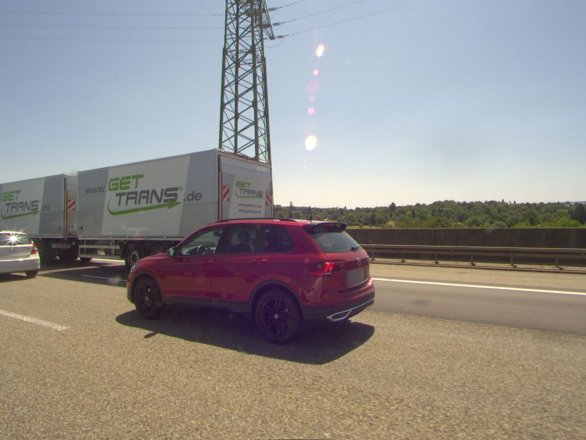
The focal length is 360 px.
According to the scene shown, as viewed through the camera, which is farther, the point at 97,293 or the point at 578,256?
the point at 578,256

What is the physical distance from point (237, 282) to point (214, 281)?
488 mm

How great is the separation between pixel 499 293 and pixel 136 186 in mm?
11024

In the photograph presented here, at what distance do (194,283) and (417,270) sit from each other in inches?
380

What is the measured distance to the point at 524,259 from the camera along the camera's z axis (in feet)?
44.7

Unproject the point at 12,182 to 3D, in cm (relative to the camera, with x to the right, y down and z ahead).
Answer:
(-1326, -169, 1710)

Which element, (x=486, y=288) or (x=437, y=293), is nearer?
(x=437, y=293)

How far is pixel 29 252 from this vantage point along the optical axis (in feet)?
37.5

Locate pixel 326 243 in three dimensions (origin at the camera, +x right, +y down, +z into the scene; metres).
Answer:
(0.44, 0.29, 4.71)

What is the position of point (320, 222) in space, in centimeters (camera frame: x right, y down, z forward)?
(41, 3, 527)

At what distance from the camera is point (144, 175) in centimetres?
1180

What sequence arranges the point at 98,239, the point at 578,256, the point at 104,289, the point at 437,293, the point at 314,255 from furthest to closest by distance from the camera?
the point at 98,239 > the point at 578,256 > the point at 104,289 > the point at 437,293 > the point at 314,255

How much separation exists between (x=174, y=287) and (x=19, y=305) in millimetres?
4021

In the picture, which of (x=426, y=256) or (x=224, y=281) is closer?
(x=224, y=281)

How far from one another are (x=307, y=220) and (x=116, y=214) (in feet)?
32.0

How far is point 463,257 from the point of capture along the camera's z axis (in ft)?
48.4

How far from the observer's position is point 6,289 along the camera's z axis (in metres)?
9.08

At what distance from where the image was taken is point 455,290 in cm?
891

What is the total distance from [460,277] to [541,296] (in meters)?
3.18

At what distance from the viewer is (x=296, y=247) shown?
15.7ft

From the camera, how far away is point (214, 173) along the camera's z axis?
10.2m

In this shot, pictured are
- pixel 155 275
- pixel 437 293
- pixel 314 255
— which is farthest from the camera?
pixel 437 293

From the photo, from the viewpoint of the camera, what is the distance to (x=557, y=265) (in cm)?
1246
